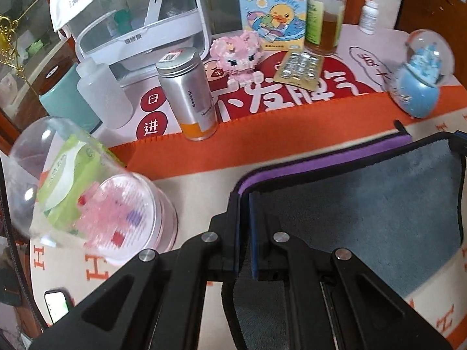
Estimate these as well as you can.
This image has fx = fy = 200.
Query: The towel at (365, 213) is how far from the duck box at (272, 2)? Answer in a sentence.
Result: In the real scene, the duck box and the towel are separated by 13.7 in, point to point.
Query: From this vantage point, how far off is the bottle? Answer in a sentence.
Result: Seen from the camera, the bottle lies at a depth of 10.7 in.
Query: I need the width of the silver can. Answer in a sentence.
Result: The physical width of the silver can comes out to 1.9 in.
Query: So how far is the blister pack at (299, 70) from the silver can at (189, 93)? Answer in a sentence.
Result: The distance from the blister pack to the silver can is 8.2 in.
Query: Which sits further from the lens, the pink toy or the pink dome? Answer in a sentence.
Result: Measured from the camera, the farther of the pink dome and the pink toy is the pink toy.
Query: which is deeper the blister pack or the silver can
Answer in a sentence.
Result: Depth comparison of the blister pack and the silver can: the farther is the blister pack.
